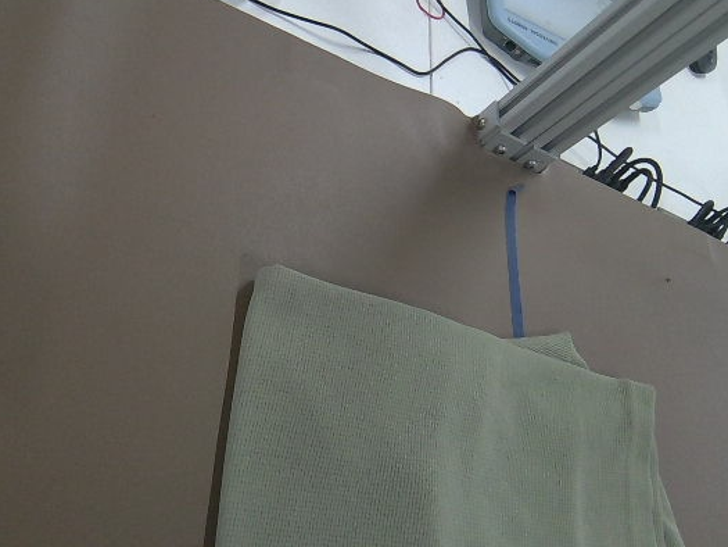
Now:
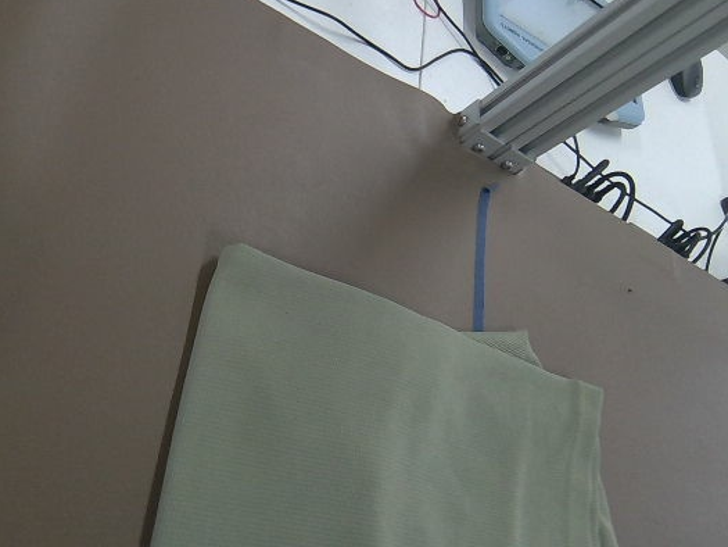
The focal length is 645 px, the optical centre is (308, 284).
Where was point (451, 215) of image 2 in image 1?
[480, 220]
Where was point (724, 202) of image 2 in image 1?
out of view
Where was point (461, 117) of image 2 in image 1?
[479, 120]
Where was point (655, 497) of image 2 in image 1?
[717, 491]
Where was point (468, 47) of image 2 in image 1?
[476, 46]
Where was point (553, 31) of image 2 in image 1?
[561, 21]
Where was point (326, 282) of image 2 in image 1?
[361, 300]
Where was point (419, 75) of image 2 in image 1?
[429, 79]
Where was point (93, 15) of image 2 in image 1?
[105, 54]
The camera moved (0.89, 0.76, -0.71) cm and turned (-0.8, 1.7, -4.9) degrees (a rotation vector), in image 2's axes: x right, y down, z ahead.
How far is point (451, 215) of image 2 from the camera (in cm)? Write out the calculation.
Match in image 1: (480, 220)
Lens distortion: small
Corrected for the turn = (480, 220) rotated by (0.8, -1.7, 4.9) degrees = (465, 225)
Shift in x = 465 - 451 = 14 px
Pixels from centre = 465 - 308 = 157 px
Depth = (focal length * move right - pixels from centre * move ahead) / shift = (645 * 0.89 - 157 * (-0.71)) / 14 = (574.05 - (-111.47)) / 14 = 685.52 / 14 = 49.0 cm
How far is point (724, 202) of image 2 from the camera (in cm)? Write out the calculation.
Match in image 1: out of view, so can't triangulate
Depth by eye ~ 101.2 cm
